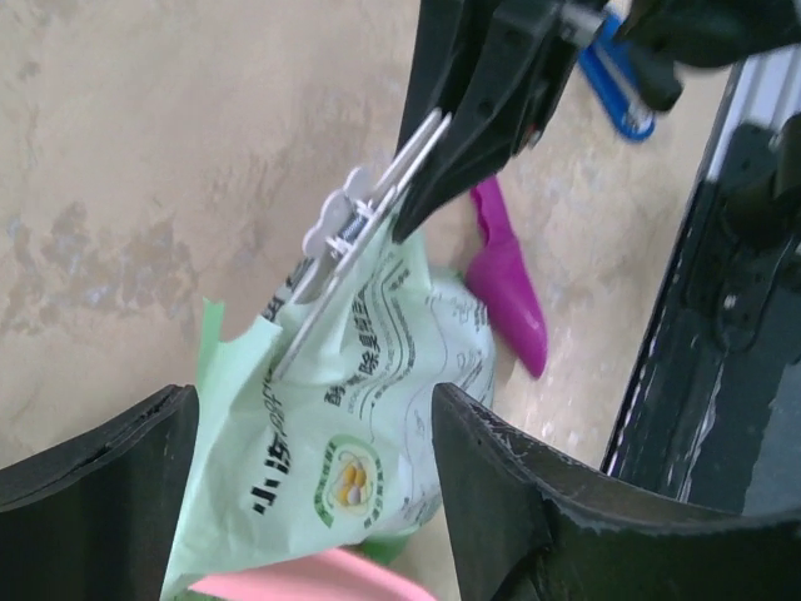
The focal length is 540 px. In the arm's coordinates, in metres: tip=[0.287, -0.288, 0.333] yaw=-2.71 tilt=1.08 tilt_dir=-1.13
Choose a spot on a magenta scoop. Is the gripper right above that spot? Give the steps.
Magenta scoop: at (497, 274)
Spot straight below the gripper: (324, 415)
Error right in the image: about 0.131 m
Error up in the image: about 0.116 m
Image right, in the arm's axes = (cos(yaw), sin(yaw)) = (cos(-2.71), sin(-2.71)) = (-0.908, -0.418)
Image up, in the arm's axes = (-sin(yaw), cos(yaw)) = (0.418, -0.908)
Move = error right * image right + error up * image up = 0.131 * (-0.908, -0.418) + 0.116 * (0.418, -0.908) = (-0.070, -0.160) m
New position = tip + move = (0.287, -0.288) + (-0.070, -0.160) = (0.217, -0.448) m
Length of the move = sqrt((-0.070)^2 + (-0.160)^2) = 0.175 m
Lined up (within 0.02 m)? 0.175 >= 0.02, so no
